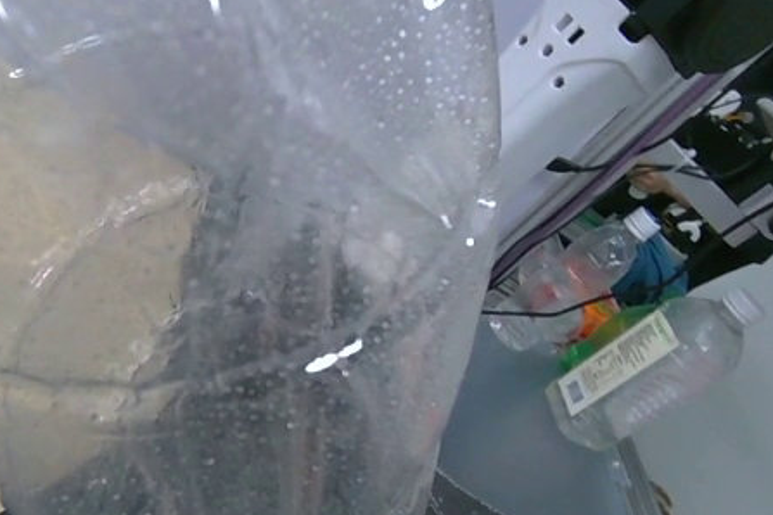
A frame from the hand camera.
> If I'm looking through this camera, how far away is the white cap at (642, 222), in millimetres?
705 mm
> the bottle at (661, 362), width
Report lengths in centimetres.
9.5 cm
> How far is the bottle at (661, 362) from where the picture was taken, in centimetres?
68.6 cm
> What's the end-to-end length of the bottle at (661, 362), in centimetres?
23.0 cm
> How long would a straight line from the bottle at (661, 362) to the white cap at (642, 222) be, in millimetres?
148 mm
